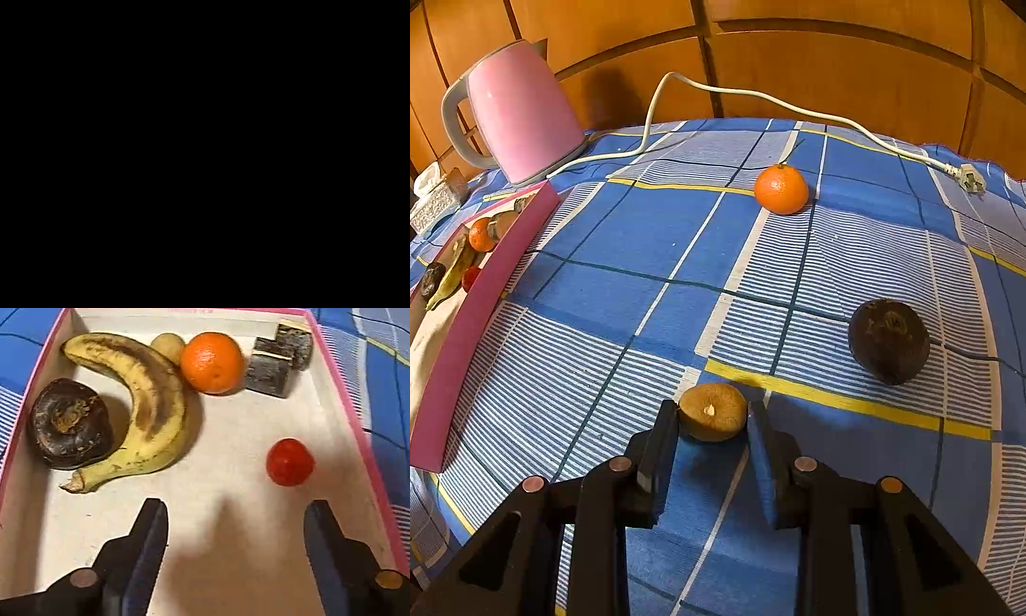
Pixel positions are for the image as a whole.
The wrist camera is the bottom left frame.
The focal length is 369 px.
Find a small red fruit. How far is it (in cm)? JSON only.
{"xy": [289, 462], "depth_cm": 18.9}
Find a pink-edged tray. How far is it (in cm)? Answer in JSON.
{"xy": [326, 418], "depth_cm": 23.6}
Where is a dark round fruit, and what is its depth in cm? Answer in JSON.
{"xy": [70, 432], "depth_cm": 17.7}
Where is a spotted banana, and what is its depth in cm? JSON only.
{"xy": [148, 407], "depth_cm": 19.7}
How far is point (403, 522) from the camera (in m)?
0.197
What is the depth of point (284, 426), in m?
0.232
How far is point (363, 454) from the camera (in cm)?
19.3
